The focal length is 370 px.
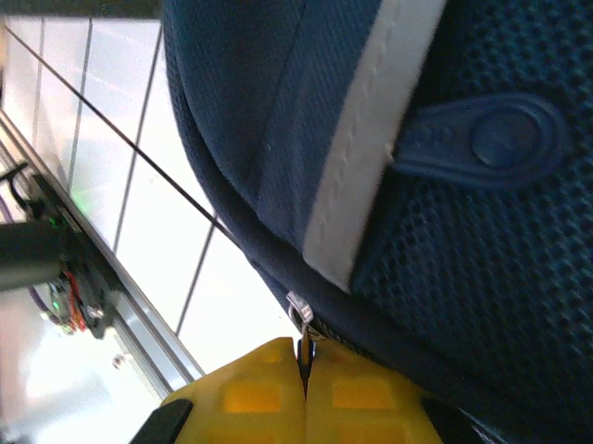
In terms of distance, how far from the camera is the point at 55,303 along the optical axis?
38.0cm

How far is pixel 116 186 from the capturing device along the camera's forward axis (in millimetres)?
294

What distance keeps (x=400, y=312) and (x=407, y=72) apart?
0.041 m

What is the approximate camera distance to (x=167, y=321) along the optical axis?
26.8 cm

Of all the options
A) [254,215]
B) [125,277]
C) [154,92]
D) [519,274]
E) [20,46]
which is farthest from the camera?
[20,46]

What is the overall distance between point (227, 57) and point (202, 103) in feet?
0.037

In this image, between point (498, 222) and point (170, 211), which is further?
point (170, 211)

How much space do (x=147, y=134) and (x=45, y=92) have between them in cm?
19.7

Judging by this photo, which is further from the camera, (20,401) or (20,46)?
(20,401)

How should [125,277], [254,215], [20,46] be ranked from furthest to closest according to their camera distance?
[20,46]
[125,277]
[254,215]

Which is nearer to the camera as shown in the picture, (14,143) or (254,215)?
(254,215)

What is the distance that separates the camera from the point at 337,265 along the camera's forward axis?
0.230ft

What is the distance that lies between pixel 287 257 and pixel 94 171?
0.300 m

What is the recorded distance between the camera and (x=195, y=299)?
243 mm

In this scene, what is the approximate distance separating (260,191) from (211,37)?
0.117 ft

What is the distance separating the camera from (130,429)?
33.1 centimetres

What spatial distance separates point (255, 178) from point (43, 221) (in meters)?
0.348

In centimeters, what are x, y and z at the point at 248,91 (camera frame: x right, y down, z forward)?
(-1.0, -3.0, 8.0)

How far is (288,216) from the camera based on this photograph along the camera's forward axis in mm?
78

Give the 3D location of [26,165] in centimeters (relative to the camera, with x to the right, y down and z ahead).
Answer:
(-30.4, -6.9, 40.8)

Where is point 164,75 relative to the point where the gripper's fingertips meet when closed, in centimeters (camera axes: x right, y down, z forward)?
(-8.8, -13.2, 14.3)

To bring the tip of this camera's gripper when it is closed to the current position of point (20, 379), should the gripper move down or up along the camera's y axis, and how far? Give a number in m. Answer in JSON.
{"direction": "down", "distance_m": 0.205}

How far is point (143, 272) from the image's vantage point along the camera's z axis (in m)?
0.283

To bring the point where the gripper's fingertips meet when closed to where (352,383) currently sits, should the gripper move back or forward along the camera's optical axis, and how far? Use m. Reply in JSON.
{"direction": "back", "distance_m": 0.024}

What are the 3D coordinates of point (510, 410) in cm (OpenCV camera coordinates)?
(3.4, 2.9, 5.7)

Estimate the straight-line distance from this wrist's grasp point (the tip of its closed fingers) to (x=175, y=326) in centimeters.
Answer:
19.5

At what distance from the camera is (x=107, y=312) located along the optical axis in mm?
316
